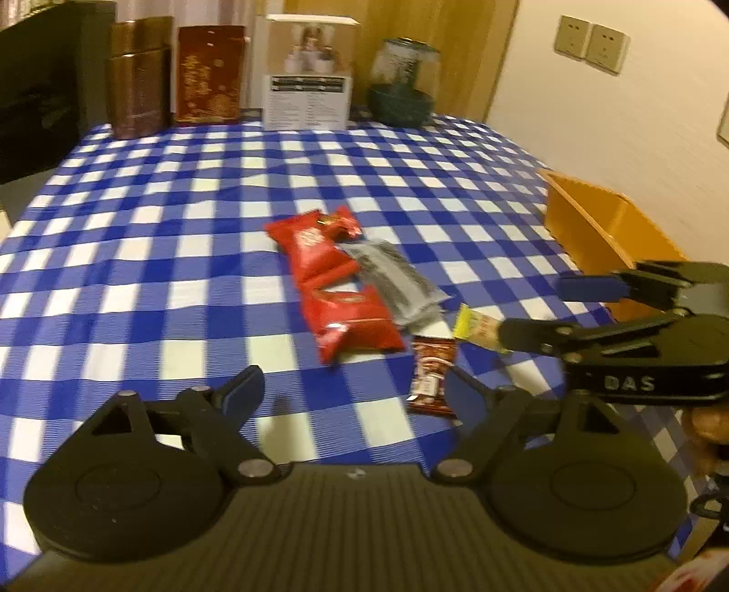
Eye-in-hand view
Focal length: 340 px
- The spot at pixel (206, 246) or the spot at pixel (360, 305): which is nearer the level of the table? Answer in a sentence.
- It's the spot at pixel (206, 246).
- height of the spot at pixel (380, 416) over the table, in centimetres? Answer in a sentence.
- It's 0.0 cm up.
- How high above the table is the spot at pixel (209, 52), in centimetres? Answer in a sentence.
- Its height is 12.4 cm.
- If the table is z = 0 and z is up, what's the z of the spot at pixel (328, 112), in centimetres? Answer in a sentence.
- It's 2.9 cm up.
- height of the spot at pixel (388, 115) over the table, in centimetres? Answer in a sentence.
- Its height is 2.1 cm.
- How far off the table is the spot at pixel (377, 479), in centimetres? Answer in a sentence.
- Its height is 11.0 cm.
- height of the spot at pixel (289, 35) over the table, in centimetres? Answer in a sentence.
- Its height is 15.2 cm.
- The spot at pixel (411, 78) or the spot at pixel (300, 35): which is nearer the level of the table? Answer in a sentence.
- It's the spot at pixel (411, 78).
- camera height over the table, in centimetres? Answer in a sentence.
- It's 17.5 cm up.
